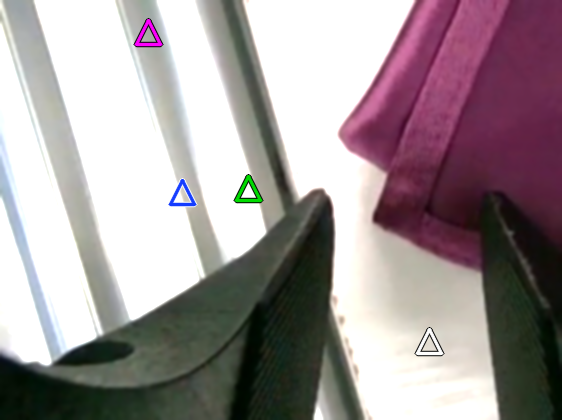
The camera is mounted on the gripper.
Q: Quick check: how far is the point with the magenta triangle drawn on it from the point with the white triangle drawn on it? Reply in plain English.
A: The distance separating the point with the magenta triangle drawn on it and the point with the white triangle drawn on it is roughly 90 mm.
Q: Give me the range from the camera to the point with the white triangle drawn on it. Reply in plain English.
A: The depth of the point with the white triangle drawn on it is 164 mm.
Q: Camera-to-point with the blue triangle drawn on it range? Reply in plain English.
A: Looking through the camera, the point with the blue triangle drawn on it is about 180 mm away.
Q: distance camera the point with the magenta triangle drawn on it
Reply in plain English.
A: Looking through the camera, the point with the magenta triangle drawn on it is about 176 mm away.
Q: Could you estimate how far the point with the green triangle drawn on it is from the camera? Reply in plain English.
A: Seen from the camera, the point with the green triangle drawn on it lies at a depth of 174 mm.
